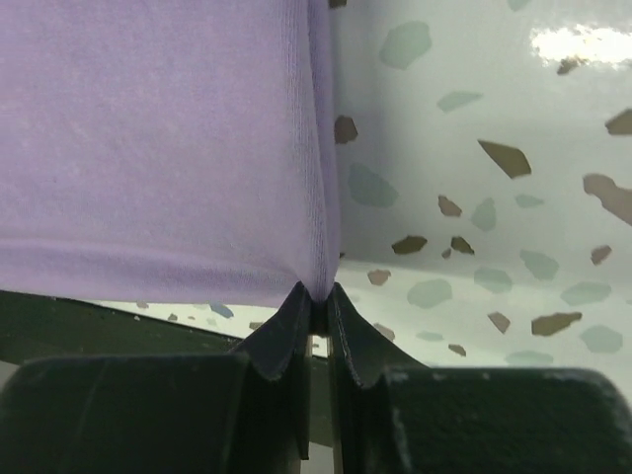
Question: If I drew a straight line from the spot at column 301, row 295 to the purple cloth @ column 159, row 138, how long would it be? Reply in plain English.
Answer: Straight-line distance, the spot at column 301, row 295 to the purple cloth @ column 159, row 138: 7.1 cm.

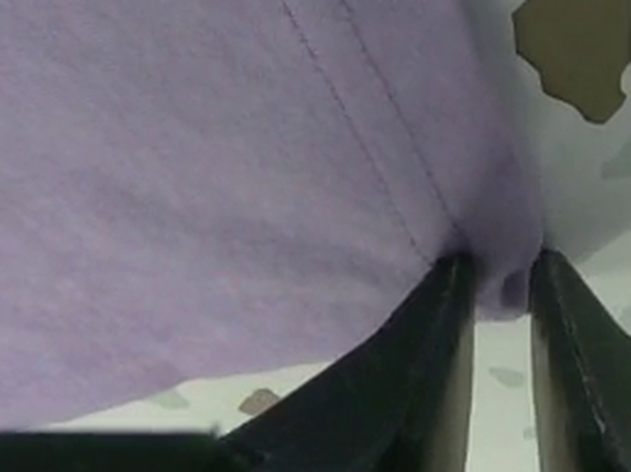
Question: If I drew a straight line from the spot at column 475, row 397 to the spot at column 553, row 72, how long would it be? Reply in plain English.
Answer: Straight-line distance, the spot at column 475, row 397 to the spot at column 553, row 72: 7.9 cm.

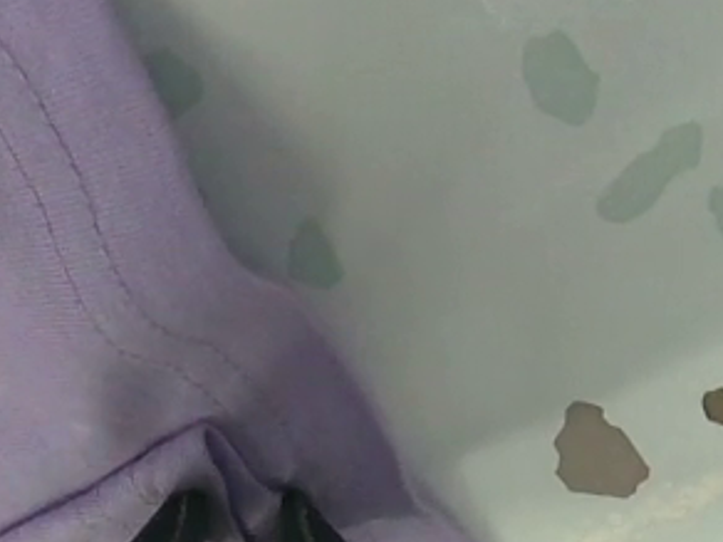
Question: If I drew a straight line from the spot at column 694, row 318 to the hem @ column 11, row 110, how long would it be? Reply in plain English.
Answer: Straight-line distance, the spot at column 694, row 318 to the hem @ column 11, row 110: 8.9 cm.

